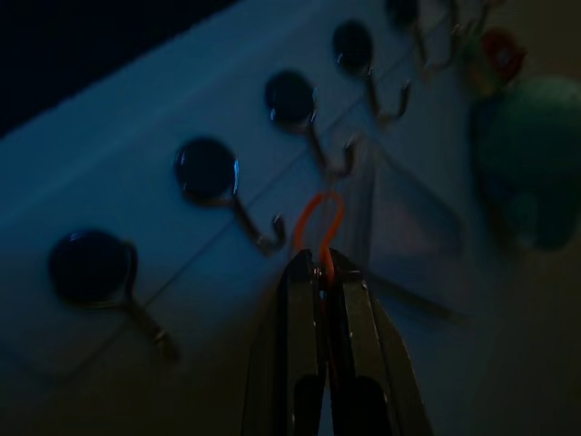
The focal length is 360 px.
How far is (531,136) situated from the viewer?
0.598ft

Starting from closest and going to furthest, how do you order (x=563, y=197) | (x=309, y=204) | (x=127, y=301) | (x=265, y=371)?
1. (x=265, y=371)
2. (x=127, y=301)
3. (x=309, y=204)
4. (x=563, y=197)

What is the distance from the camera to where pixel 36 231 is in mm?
85

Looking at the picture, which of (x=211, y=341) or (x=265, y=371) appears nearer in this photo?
(x=265, y=371)

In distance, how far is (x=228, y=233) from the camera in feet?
0.366

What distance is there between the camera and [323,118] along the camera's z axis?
135mm

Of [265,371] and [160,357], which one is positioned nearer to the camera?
[265,371]

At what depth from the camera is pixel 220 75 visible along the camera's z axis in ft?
0.367

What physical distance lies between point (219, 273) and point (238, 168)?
0.033m

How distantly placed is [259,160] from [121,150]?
42mm

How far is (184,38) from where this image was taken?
0.107 metres

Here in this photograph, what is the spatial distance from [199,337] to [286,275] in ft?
0.114

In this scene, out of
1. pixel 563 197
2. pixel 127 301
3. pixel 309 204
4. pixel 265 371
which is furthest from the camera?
pixel 563 197

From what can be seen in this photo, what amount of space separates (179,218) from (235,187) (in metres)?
0.020

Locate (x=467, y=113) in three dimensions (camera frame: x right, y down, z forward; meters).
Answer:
(0.097, -0.058, 0.196)

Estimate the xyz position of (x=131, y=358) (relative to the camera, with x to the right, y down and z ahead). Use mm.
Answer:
(-42, 37, 95)

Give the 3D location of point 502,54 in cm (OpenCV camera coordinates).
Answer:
(11.4, -8.8, 19.1)

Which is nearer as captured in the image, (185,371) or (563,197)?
(185,371)

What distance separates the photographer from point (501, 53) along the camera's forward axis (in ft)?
0.625

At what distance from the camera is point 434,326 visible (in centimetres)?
17.0

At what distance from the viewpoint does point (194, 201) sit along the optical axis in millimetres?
105

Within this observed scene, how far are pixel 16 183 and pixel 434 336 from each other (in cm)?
17.0

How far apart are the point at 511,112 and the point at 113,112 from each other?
19.0 centimetres
